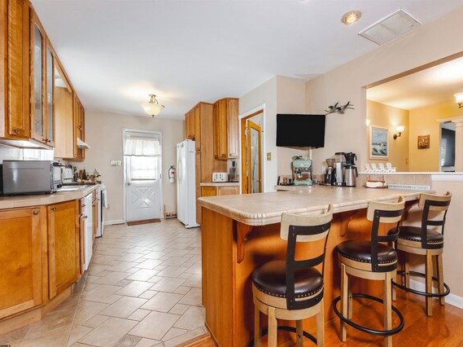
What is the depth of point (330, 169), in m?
3.078
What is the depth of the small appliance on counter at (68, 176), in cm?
395.4
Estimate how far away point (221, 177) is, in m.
4.906
